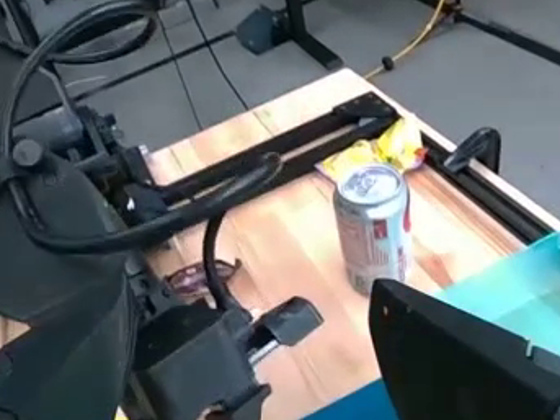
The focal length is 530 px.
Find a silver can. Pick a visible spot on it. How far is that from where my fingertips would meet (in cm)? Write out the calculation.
Where the fingertips would meet: pixel (257, 301), depth ≈ 10.9 cm
Silver can: pixel (371, 195), depth ≈ 44.5 cm
Ahead = object depth − fingertip depth = 44.5 − 10.9 = 33.6 cm
Right of the fingertips ≈ 12.8 cm
Down from the fingertips ≈ -3.2 cm
Distance = √(ahead² + right² + down²) = √(33.6² + 12.8² + (-3.2)²) = 36.1 cm
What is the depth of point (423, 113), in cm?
203.4
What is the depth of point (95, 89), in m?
2.919
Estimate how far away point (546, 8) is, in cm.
234.1
